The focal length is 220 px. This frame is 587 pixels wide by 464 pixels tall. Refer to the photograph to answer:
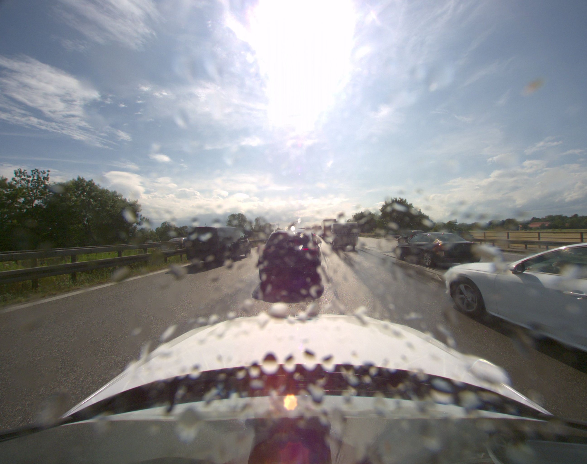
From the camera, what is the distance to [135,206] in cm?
3873

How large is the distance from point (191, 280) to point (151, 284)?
3.67 ft

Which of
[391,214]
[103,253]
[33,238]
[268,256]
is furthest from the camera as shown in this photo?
[391,214]

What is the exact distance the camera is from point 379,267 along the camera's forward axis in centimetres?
931

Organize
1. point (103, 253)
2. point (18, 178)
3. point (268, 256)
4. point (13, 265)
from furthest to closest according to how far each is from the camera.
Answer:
point (18, 178) → point (103, 253) → point (13, 265) → point (268, 256)

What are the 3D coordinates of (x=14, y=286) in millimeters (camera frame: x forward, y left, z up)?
(6029, 7765, -1517)

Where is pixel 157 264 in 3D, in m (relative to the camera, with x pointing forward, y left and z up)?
(10.66, 6.79, -1.61)

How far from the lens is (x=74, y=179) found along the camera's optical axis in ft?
97.5

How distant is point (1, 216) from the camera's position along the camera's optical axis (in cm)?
2230

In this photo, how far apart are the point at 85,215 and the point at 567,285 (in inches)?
1700

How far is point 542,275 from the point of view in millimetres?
2791

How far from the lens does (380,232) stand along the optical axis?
56.3 m

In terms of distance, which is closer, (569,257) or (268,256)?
(569,257)

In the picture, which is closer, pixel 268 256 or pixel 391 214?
pixel 268 256

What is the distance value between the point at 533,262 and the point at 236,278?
22.9 feet

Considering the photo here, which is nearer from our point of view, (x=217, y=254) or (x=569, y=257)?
(x=569, y=257)

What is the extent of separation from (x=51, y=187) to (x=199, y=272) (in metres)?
31.3

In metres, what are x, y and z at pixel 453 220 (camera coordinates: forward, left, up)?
(40.99, -29.14, 1.96)

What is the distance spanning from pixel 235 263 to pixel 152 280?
4247 mm

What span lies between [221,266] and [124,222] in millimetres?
34963

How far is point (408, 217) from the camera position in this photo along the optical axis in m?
46.3

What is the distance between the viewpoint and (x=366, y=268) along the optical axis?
9.09 meters

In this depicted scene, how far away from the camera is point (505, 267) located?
131 inches
